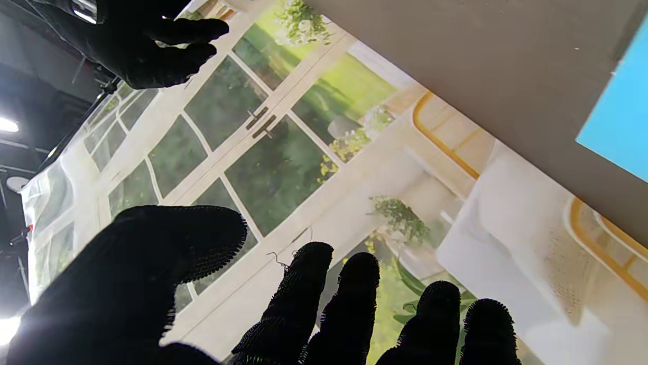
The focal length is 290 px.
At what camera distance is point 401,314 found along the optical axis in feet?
1.403

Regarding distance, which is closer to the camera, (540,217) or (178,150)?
(540,217)

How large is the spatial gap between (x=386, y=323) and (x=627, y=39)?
1.317 ft

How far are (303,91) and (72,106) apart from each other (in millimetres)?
2859

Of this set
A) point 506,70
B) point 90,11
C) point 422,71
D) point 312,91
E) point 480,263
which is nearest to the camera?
point 90,11

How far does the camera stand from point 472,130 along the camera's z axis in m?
0.507

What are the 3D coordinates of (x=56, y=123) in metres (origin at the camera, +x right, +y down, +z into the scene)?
(-2.274, -0.501, 2.433)

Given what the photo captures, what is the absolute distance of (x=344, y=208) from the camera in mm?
520

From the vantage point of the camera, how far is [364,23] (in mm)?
562

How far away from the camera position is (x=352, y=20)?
0.603 m

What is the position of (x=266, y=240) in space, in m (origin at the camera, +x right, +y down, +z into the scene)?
(-0.110, 0.112, 0.551)

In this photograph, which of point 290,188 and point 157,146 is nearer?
point 290,188

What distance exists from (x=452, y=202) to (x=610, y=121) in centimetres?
30.2

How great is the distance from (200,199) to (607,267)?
28.76 inches

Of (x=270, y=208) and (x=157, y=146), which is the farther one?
(x=157, y=146)

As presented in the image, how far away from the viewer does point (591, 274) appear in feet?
1.285

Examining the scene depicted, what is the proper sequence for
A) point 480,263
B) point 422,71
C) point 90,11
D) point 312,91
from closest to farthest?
point 90,11 < point 480,263 < point 422,71 < point 312,91

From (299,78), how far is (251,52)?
195 mm

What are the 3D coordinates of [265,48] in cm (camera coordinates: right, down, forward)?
(-15.3, -34.9, 77.0)

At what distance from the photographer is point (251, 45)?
0.794m

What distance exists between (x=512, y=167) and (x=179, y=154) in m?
0.726

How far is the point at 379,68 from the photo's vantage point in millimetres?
618

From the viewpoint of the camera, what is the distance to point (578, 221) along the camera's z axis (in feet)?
1.366
